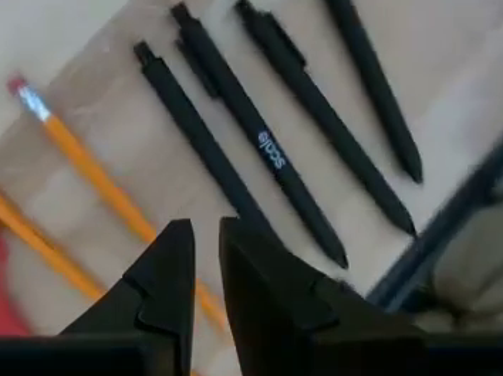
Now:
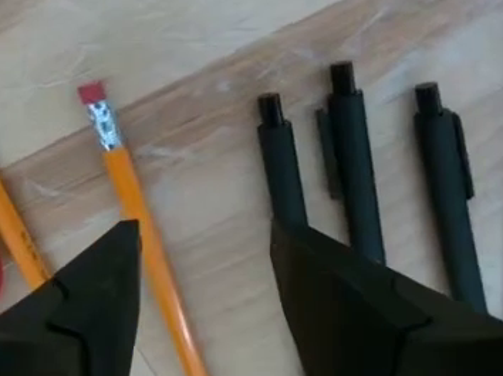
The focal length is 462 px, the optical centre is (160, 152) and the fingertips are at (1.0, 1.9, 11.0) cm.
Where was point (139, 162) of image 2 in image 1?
[70, 124]
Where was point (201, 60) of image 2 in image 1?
[84, 37]
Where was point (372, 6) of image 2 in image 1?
out of view
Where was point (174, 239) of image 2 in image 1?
[117, 173]
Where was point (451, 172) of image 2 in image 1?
[284, 52]
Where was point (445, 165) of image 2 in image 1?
[278, 49]
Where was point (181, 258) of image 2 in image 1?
[129, 184]
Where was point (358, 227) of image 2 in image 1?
[242, 116]
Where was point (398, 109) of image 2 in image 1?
[232, 23]
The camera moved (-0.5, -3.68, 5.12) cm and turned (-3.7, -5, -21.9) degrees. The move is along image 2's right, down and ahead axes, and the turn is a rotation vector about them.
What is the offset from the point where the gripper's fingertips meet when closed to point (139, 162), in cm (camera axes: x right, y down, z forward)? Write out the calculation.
Match in image 1: (70, 124)
Lens distortion: small
With the camera's turn undone = (70, 124) rotated by (3.7, 5, 21.9) degrees = (132, 71)
Shift in y = 71 − 162 = -91 px
Pixels from centre = 71 − 152 = -81 px
Depth = (focal length × move down − pixels from centre × move ahead) / shift = (462 × (-3.68) − (-81) × 5.12) / (-91) = (-1700.16 − (-414.72)) / (-91) = -1285.44 / (-91) = 14.1 cm
Right of the camera = (x − centre x) × depth / focal length = (139 − 160) × 14.1 / 462 = -0.6 cm
Down from the camera = (y − centre y) × depth / focal length = (162 − 152) × 14.1 / 462 = 0.3 cm
Offset = (right, down, depth) − fingertips = (-0.6, 0.3, 14.1) − (1.0, 1.9, 11.0) = (-1.6, -1.6, 3.1) cm
Between the fingers? no
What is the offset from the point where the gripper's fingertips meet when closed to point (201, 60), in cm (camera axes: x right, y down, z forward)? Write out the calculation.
Match in image 1: (84, 37)
Lens distortion: small
With the camera's turn undone = (84, 37) rotated by (3.7, 5, 21.9) degrees = (177, -7)
Shift in y = -7 − 60 = -67 px
Pixels from centre = -7 − 152 = -159 px
Depth = (focal length × move down − pixels from centre × move ahead) / shift = (462 × (-3.68) − (-159) × 5.12) / (-67) = (-1700.16 − (-814.08)) / (-67) = -886.08 / (-67) = 13.2 cm
Right of the camera = (x − centre x) × depth / focal length = (201 − 160) × 13.2 / 462 = 1.2 cm
Down from the camera = (y − centre y) × depth / focal length = (60 − 152) × 13.2 / 462 = -2.6 cm
Offset = (right, down, depth) − fingertips = (1.2, -2.6, 13.2) − (1.0, 1.9, 11.0) = (0.2, -4.5, 2.2) cm
Between the fingers? no
